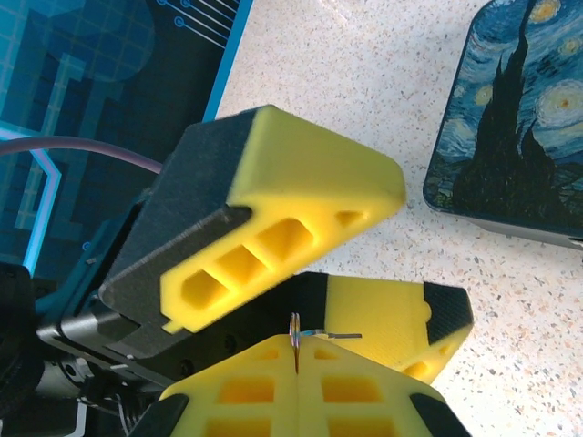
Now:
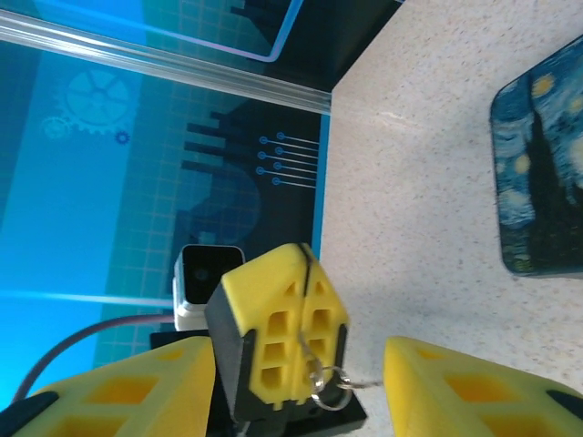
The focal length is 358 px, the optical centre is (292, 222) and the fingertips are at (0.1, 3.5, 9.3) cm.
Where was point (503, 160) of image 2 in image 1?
[465, 84]
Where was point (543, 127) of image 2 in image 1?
[524, 61]
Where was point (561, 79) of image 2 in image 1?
[568, 10]
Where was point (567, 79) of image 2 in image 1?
[573, 12]
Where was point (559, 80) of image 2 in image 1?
[566, 11]
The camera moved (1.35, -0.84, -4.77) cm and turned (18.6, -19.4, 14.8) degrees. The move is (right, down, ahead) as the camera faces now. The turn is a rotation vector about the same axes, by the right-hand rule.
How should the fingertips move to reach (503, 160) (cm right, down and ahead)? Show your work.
In image 1: (465, 84)
Lens distortion: small
With the camera's turn undone = (465, 84) rotated by (-18.6, 19.4, -14.8) degrees = (585, 129)
Parallax in x = 585 - 503 = 82 px
Pixels from centre = 585 - 292 = 293 px
Depth = (focal length * move right - pixels from centre * move ahead) / parallax = (358 * 1.35 - 293 * (-4.77)) / 82 = (483.3 - (-1397.61)) / 82 = 1880.91 / 82 = 22.9 cm
Right of the camera = (x - centre x) * depth / focal length = (503 - 292) * 22.9 / 358 = 13.5 cm
Down from the camera = (y - centre y) * depth / focal length = (160 - 222) * 22.9 / 358 = -4.0 cm
From the fingertips = (right, down, depth) - fingertips = (13.5, -4.0, 22.9) - (0.1, 3.5, 9.3) = (13.4, -7.5, 13.6) cm
Between the fingers? no
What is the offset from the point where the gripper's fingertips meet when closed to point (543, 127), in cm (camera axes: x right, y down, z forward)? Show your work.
In image 1: (524, 61)
Lens distortion: small
With the camera's turn undone = (524, 61) rotated by (-18.6, 19.4, -14.8) degrees = (650, 82)
Parallax in x = 650 - 543 = 107 px
Pixels from centre = 650 - 292 = 358 px
Depth = (focal length * move right - pixels from centre * move ahead) / parallax = (358 * 1.35 - 358 * (-4.77)) / 107 = (483.3 - (-1707.66)) / 107 = 2190.96 / 107 = 20.5 cm
Right of the camera ~ 14.6 cm
Down from the camera ~ -5.5 cm
From the fingertips = (right, down, depth) - fingertips = (14.6, -5.5, 20.5) - (0.1, 3.5, 9.3) = (14.5, -9.0, 11.2) cm
Between the fingers? no
